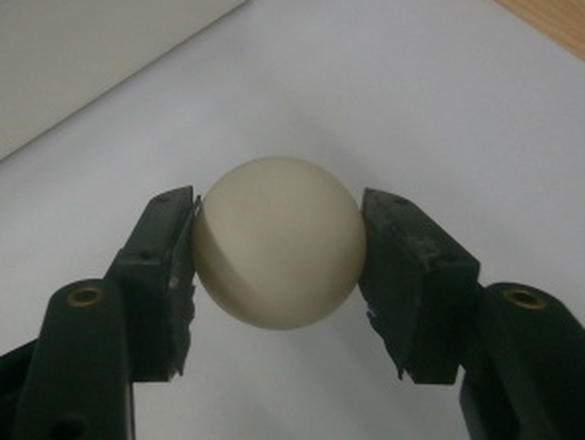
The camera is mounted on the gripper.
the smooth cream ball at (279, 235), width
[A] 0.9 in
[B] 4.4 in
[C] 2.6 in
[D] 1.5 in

D

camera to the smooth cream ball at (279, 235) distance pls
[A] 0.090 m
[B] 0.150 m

A

